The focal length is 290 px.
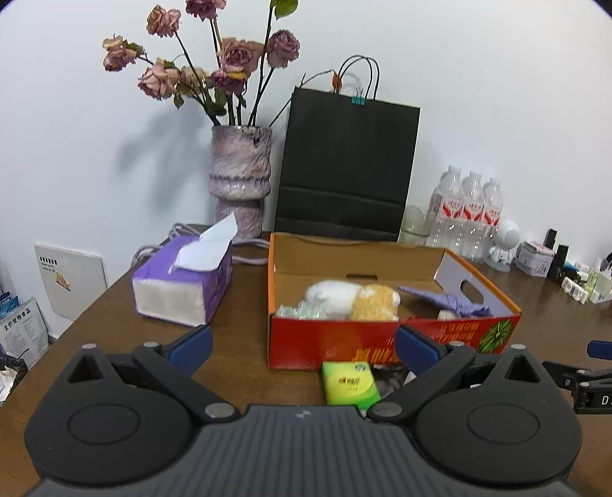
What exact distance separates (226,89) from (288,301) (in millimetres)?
358

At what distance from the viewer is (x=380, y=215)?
55.0 centimetres

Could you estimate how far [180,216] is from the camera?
69.1cm

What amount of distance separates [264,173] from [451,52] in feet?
1.80

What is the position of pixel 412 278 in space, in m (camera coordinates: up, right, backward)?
(-0.039, 0.203, -0.510)

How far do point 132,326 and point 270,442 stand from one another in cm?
33.6

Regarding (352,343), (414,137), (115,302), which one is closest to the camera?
(352,343)

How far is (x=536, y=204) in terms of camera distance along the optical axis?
2.054 ft

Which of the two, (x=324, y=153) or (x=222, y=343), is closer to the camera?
(x=222, y=343)

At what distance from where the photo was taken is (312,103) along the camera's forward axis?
48.4 centimetres

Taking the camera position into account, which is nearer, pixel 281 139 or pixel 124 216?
pixel 281 139

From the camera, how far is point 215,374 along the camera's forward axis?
0.27 metres

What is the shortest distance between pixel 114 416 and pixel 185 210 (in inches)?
27.74

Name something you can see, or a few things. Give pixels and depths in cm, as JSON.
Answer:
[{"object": "desk", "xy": [245, 367], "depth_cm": 28.2}]

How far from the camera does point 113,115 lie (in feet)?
1.91

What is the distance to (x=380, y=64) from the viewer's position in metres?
0.53

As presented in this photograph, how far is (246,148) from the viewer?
505mm

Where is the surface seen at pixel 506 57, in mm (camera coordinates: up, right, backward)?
(527, 532, -471)
